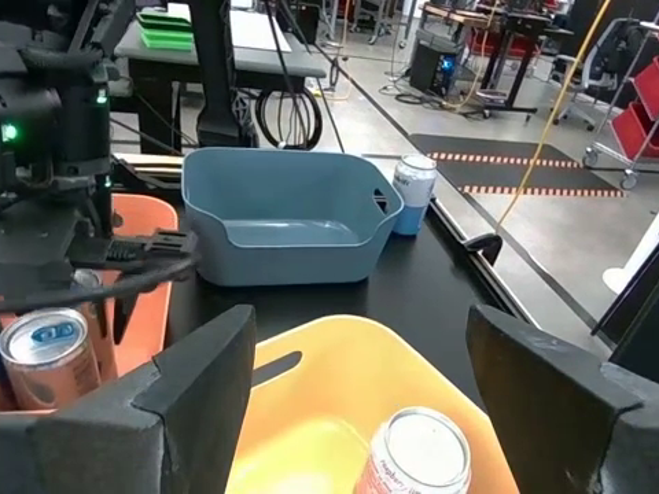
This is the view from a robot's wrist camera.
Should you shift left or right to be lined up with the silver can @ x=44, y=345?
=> left
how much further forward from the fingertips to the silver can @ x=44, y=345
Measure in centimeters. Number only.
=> 15.1
